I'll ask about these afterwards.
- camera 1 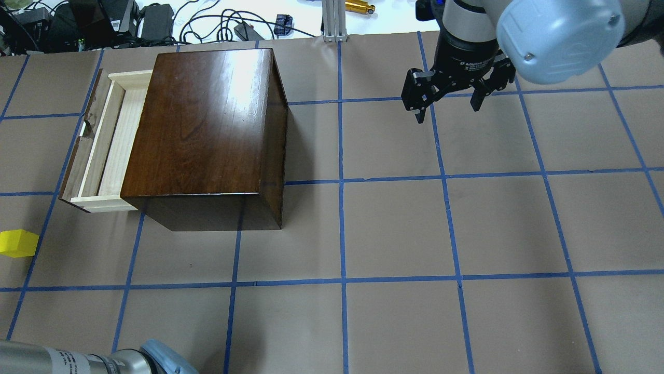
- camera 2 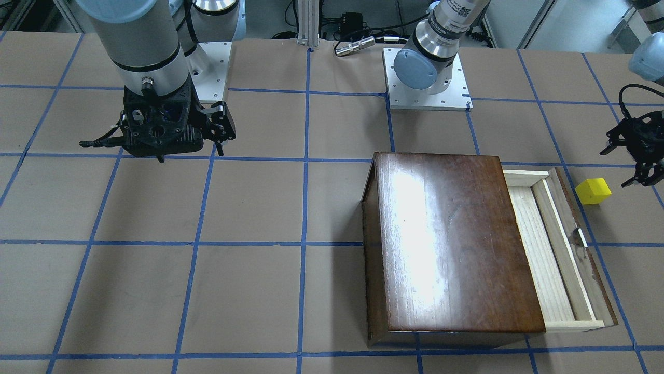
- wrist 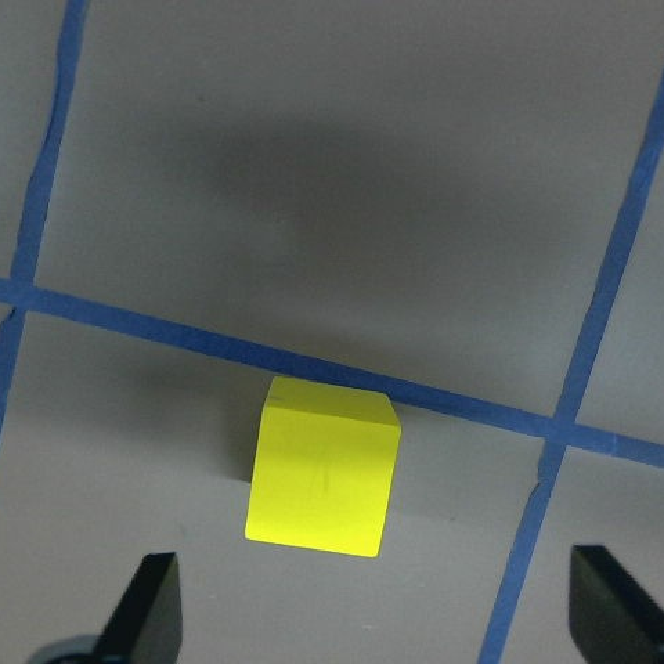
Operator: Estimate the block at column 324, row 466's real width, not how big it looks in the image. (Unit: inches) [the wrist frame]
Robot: 1.8 inches
